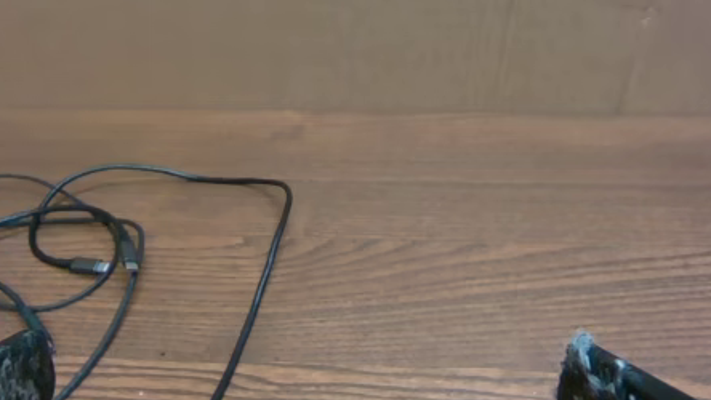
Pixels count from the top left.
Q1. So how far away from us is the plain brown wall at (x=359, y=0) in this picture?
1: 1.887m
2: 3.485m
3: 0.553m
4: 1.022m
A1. 3

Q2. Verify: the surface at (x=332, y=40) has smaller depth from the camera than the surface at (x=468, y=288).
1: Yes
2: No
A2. 2

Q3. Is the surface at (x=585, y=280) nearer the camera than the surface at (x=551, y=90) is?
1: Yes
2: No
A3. 1

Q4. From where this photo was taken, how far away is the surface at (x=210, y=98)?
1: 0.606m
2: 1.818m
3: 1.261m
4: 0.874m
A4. 1

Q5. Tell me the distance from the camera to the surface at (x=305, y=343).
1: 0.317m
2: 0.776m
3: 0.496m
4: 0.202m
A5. 1

